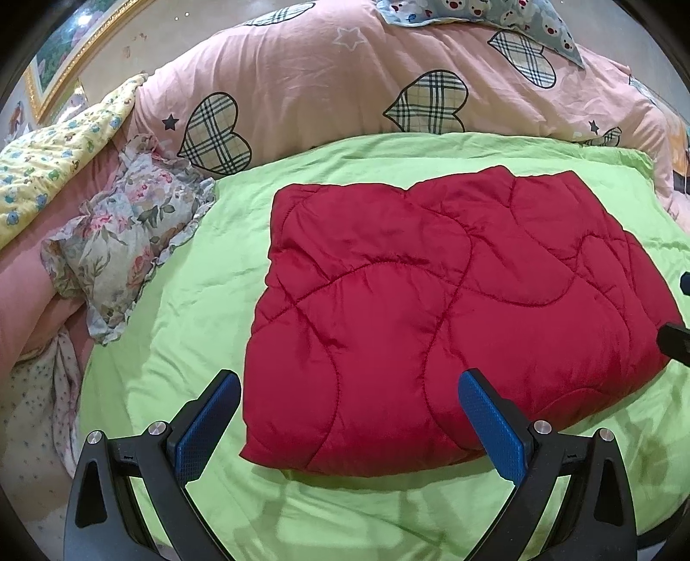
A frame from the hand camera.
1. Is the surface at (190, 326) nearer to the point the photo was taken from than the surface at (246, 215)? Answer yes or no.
Yes
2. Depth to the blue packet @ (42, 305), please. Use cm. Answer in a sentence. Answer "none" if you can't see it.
none
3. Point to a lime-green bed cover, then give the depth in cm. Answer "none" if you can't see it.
(181, 311), 38.5 centimeters
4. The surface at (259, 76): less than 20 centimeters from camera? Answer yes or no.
No
